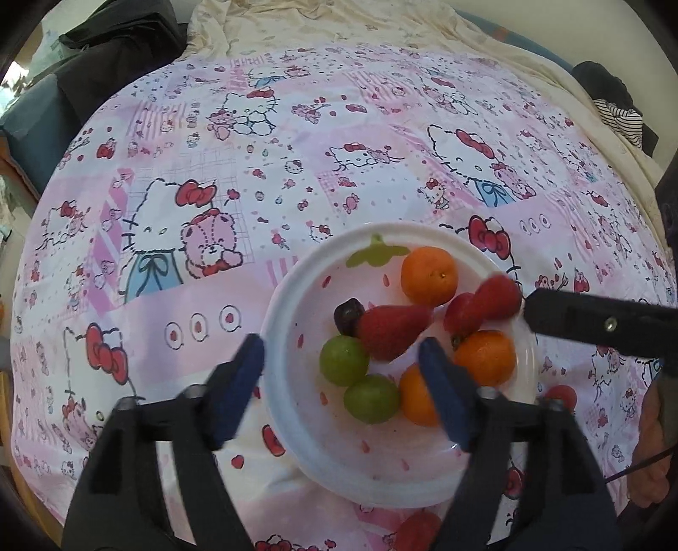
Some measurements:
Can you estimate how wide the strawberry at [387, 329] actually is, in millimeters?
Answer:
33
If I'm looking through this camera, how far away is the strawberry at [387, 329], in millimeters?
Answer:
123
